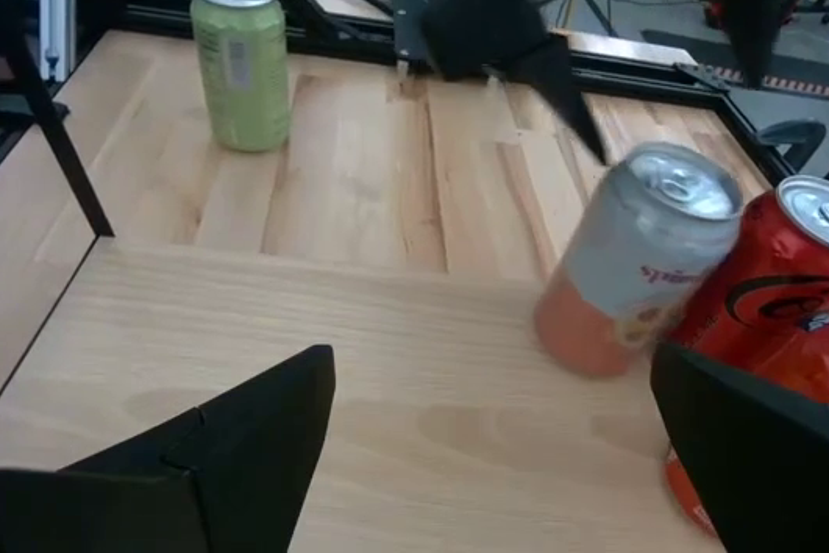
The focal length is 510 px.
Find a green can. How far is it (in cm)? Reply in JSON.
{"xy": [241, 69], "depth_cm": 38.2}
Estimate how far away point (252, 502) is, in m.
0.072
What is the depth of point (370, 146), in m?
0.481
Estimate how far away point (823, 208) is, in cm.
22.8
